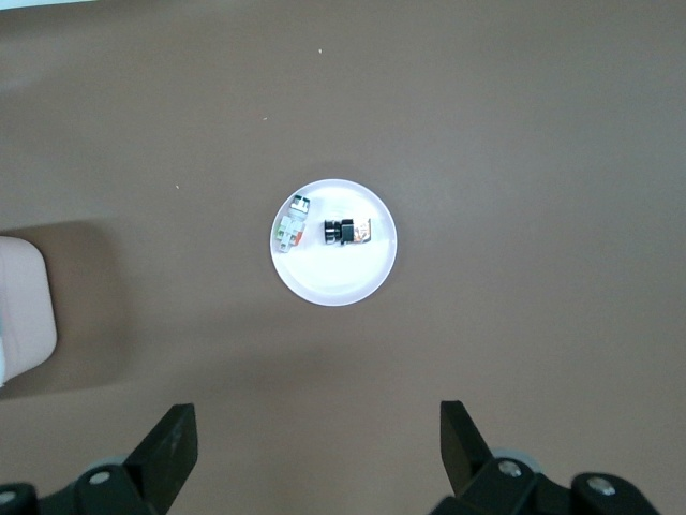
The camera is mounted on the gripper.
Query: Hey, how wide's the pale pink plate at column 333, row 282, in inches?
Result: 7.3 inches, roughly.
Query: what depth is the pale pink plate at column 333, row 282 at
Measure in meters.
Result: I'd estimate 0.624 meters.
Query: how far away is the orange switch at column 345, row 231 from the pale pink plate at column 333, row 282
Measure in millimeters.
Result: 82 millimeters or so.
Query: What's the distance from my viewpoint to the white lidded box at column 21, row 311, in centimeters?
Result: The camera is 55.2 centimeters from the white lidded box at column 21, row 311.
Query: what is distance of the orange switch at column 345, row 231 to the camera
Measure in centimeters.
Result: 59.8 centimeters, roughly.
